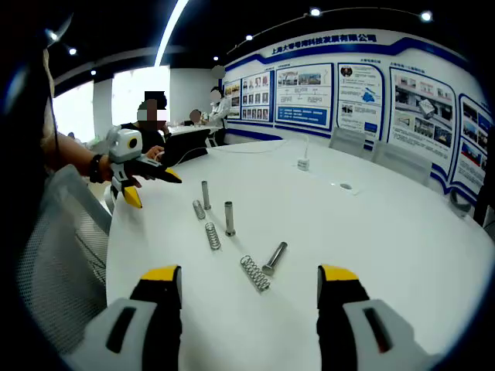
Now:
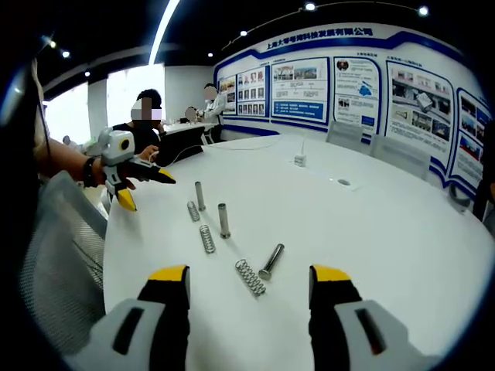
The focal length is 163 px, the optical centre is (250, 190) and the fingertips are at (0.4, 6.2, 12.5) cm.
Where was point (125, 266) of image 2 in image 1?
[128, 261]
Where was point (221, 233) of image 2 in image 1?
[226, 230]
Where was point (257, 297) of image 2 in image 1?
[261, 292]
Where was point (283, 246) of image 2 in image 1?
[286, 244]
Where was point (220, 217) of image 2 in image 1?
[226, 215]
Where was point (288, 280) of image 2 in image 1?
[290, 276]
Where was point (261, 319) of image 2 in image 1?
[264, 314]
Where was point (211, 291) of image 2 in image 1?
[215, 286]
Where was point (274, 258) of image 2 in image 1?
[277, 255]
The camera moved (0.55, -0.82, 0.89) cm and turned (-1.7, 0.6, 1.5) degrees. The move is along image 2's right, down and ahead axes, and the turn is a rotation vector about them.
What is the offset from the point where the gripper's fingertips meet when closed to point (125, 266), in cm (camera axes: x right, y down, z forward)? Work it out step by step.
Match in image 1: (128, 261)
Lens distortion: too large to triangulate
Depth ~ 17.2 cm
Right of the camera ~ -18.7 cm
Down from the camera ~ 11.4 cm
Offset = (right, down, depth) - fingertips = (-18.7, 11.4, 17.2) - (0.4, 6.2, 12.5) = (-19.1, 5.2, 4.7) cm
Between the fingers? no
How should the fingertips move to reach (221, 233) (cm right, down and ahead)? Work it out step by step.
Match in image 1: (226, 230)
Lens distortion: small
Without the rotation = (226, 230) rotated by (1.7, -0.6, -1.5) degrees = (225, 226)
Parallax in y = 226 - 233 = -7 px, too small to triangulate
Depth ~ 24.6 cm
Right of the camera ~ -4.5 cm
Down from the camera ~ 6.6 cm
Offset = (right, down, depth) - fingertips = (-4.5, 6.6, 24.6) - (0.4, 6.2, 12.5) = (-4.9, 0.4, 12.1) cm
Between the fingers? no
